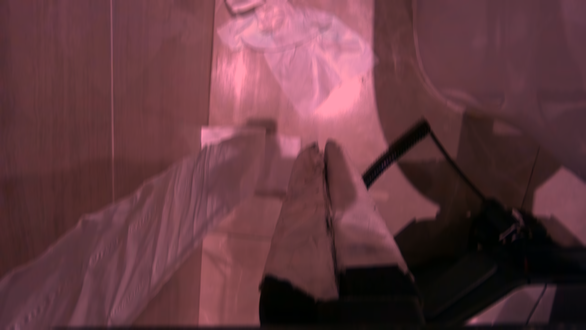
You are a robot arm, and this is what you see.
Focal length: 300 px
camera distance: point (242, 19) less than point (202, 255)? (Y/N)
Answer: Y
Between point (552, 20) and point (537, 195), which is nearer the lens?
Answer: point (552, 20)
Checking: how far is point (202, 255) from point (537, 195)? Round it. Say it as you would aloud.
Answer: sixty-seven centimetres
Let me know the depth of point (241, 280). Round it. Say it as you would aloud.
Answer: sixty-two centimetres
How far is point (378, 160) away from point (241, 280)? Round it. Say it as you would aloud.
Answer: thirty-seven centimetres
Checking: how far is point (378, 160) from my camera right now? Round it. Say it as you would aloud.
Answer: fifty-seven centimetres
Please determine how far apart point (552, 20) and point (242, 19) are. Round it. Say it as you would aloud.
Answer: forty-two centimetres
